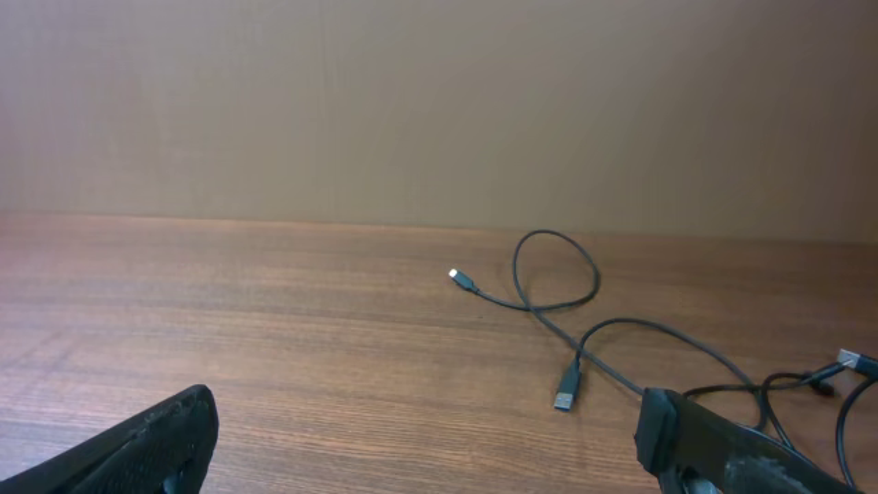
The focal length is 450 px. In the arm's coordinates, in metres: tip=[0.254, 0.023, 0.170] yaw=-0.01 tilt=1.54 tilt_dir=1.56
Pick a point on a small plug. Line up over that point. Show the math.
Small plug: at (568, 389)
Where the gripper would land: below the image
Gap right in the image ≈ 0.098 m
Gap up in the image ≈ 0.186 m
Image right, in the arm's axes = (cos(yaw), sin(yaw)) = (cos(-0.01), sin(-0.01)) = (1.000, -0.010)
Image up, in the arm's axes = (-sin(yaw), cos(yaw)) = (0.010, 1.000)
Move = gap right × image right + gap up × image up = 0.098 × (1.000, -0.010) + 0.186 × (0.010, 1.000) = (0.100, 0.185) m
Goal = tip + move = (0.254, 0.023) + (0.100, 0.185) = (0.354, 0.208) m
Distance to move = √(0.100² + 0.185²) = 0.210 m
Already lined up (within 0.02 m)? 0.210 ≥ 0.02, so no
